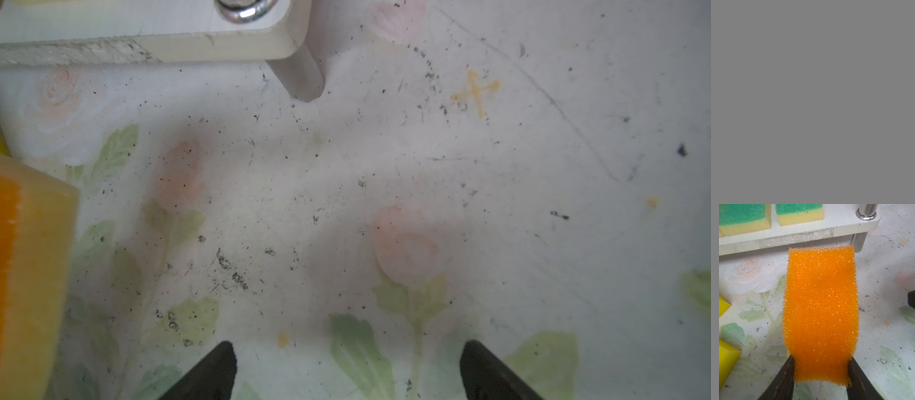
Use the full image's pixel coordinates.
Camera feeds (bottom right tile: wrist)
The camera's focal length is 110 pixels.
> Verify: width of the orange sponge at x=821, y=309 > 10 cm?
no
